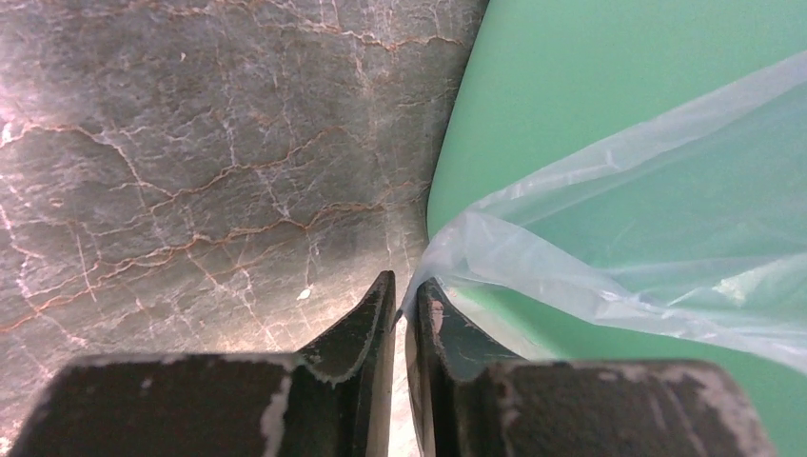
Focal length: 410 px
what sideways move puts the gripper in line with the trash bag seen at (645, 235)? Roughly is fine.
71 mm right

